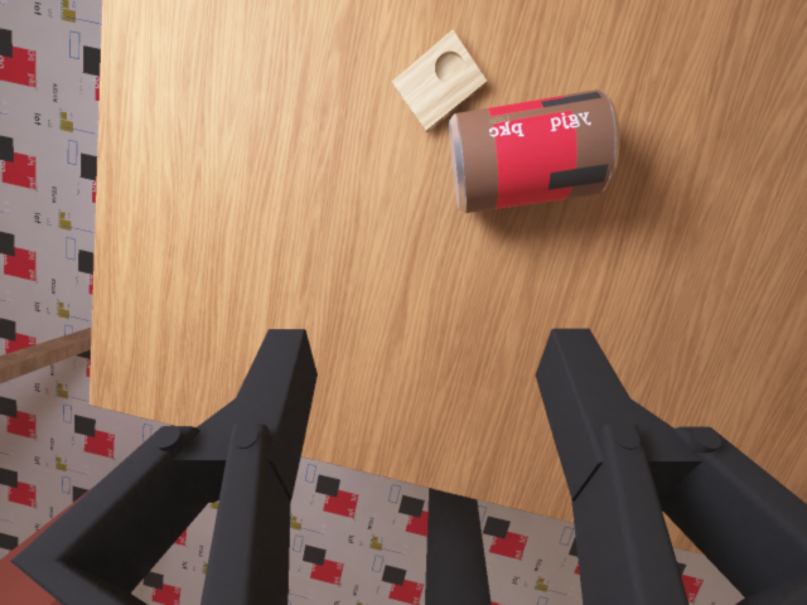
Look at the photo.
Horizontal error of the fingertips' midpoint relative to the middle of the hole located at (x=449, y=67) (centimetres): 15.4 cm
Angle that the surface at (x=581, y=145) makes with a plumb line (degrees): 85°
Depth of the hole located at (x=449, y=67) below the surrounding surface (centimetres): 0.6 cm
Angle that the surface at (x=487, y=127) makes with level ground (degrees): 30°
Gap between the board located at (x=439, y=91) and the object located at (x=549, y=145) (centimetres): 1.6 cm
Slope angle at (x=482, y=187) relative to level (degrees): 34°
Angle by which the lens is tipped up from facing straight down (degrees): 13°
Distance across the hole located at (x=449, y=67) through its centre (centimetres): 2.4 cm
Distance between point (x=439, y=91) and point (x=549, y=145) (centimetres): 11.2 cm
